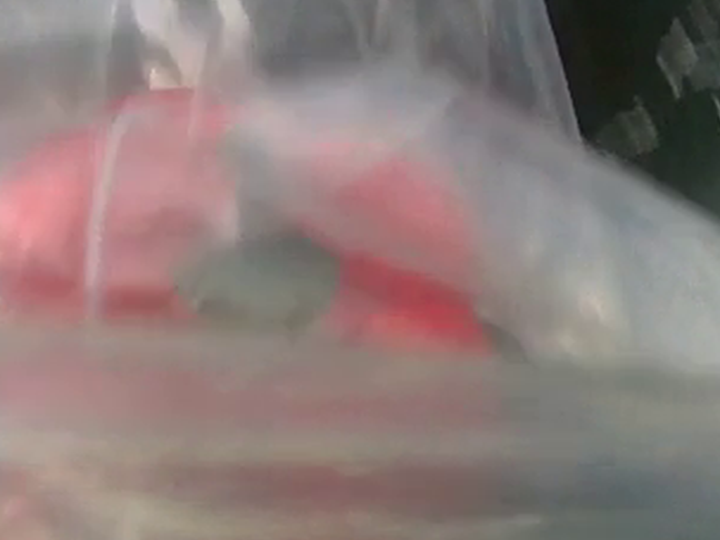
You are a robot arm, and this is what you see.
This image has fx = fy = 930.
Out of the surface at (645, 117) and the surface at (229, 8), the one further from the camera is the surface at (645, 117).
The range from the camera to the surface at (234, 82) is 107 millimetres.
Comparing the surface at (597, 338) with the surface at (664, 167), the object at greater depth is the surface at (664, 167).
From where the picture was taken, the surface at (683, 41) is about 128 millimetres away.
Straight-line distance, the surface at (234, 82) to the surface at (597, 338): 50 millimetres.
